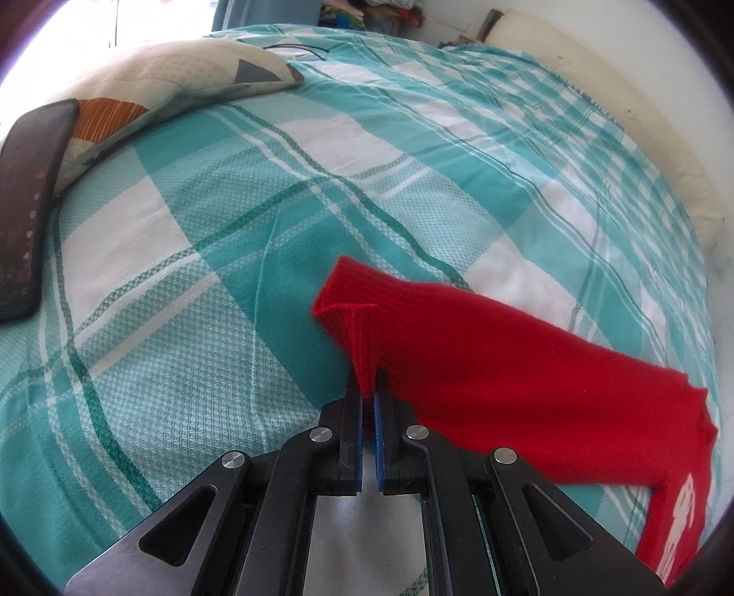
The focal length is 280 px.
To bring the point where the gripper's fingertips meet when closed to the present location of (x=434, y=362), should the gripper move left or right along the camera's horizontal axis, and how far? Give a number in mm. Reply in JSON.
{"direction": "right", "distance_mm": 29}

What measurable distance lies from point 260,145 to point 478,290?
0.166 m

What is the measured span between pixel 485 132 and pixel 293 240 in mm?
299

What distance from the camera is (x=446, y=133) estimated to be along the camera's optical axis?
0.241 m

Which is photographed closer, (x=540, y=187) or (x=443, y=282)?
(x=443, y=282)

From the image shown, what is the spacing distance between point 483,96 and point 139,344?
639 mm

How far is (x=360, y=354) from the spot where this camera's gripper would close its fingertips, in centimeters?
3.3

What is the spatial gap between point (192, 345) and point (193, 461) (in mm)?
43

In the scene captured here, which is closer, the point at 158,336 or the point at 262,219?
the point at 158,336

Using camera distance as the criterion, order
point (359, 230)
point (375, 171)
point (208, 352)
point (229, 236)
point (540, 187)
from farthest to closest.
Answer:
point (540, 187) > point (375, 171) > point (359, 230) > point (229, 236) > point (208, 352)

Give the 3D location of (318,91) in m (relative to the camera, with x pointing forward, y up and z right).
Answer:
(0.242, 0.232, -0.049)

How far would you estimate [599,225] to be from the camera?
9.60 inches

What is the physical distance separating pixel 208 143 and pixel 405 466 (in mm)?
214

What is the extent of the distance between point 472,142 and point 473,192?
0.341ft

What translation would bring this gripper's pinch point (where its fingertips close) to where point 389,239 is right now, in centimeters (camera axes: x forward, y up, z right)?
(1.5, 6.9, 1.4)

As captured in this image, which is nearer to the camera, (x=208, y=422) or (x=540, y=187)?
(x=208, y=422)

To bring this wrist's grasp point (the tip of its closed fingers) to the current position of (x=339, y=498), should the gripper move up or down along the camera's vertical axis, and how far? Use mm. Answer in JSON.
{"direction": "down", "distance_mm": 32}

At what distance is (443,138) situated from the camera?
233mm

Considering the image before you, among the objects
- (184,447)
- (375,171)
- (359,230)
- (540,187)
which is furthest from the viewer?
(540,187)

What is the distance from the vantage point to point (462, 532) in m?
0.039

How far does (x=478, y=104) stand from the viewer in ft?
1.184

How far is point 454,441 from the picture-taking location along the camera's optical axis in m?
0.097

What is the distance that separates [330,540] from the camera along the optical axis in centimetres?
7.2

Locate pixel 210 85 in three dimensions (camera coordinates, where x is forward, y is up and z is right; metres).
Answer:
(0.166, 0.193, -0.134)

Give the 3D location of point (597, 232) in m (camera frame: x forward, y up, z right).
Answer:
(0.229, 0.081, 0.262)

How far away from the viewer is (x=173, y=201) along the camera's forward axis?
12.2 centimetres

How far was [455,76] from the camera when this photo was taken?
45.7 centimetres
